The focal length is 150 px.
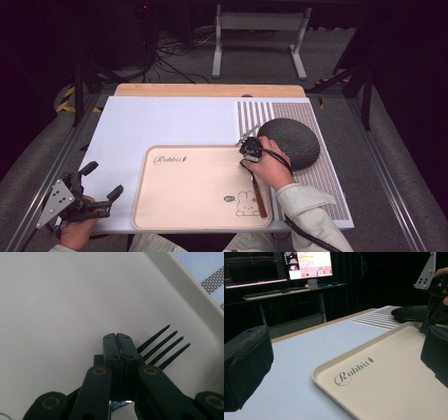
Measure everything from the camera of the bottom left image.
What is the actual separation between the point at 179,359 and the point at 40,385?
0.340 ft

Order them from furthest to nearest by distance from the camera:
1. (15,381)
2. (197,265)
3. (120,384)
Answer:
(197,265), (15,381), (120,384)

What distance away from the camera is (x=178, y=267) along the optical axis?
0.112 m

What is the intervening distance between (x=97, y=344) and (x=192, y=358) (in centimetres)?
7.0

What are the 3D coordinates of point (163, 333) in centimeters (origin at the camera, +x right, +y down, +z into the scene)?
(3.8, -0.2, 11.7)

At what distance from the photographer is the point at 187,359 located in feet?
0.381

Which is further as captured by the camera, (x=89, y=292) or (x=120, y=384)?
(x=89, y=292)

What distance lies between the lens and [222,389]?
107 millimetres

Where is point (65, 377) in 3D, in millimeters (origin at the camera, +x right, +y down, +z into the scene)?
(-34, 31, 110)

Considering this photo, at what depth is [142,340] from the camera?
116mm

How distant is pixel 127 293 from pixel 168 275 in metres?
0.033

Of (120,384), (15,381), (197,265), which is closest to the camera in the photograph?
(120,384)

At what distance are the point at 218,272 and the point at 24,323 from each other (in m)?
0.159

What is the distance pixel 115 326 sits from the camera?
4.58 inches

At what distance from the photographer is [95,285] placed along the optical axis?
0.390ft

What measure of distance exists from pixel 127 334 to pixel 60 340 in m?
0.050

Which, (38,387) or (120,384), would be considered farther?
(38,387)

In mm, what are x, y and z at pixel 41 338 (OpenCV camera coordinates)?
(-53, 2, 112)

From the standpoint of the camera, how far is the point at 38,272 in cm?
11.8

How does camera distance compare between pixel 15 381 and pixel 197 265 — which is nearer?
pixel 15 381

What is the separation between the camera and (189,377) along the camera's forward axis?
11.5cm

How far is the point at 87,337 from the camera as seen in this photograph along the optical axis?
11.4 centimetres

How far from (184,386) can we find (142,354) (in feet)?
0.124
